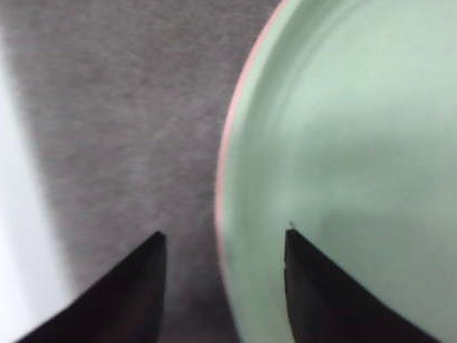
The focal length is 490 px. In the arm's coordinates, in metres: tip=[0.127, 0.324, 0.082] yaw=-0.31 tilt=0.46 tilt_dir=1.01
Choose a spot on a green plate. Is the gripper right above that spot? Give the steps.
Green plate: pixel (413, 142)
Spot straight below the gripper: (205, 220)
Error right in the picture ≈ 0.071 m
Error up in the picture ≈ 0.029 m
Picture right, in the arm's axes = (cos(yaw), sin(yaw)) = (cos(-0.31), sin(-0.31)) = (0.952, -0.305)
Picture up, in the arm's axes = (-sin(yaw), cos(yaw)) = (0.305, 0.952)
Move = error right × picture right + error up × picture up = 0.071 × (0.952, -0.305) + 0.029 × (0.305, 0.952) = (0.076, 0.006) m
Target = tip + move = (0.127, 0.324) + (0.076, 0.006) = (0.203, 0.330) m
Length of the move = √(0.076² + 0.006²) = 0.076 m
Lined up (within 0.02 m)? 0.076 ≥ 0.02, so no
